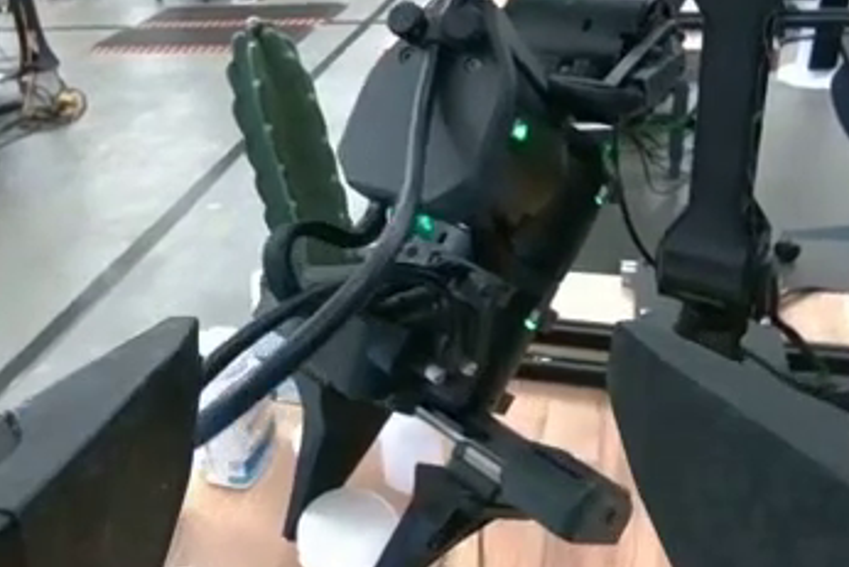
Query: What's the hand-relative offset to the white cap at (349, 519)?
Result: Left by 1.2 cm, down by 19.0 cm and forward by 19.0 cm.
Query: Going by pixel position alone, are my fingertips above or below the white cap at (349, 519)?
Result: Above.
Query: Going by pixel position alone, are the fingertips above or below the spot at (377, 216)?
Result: Below.
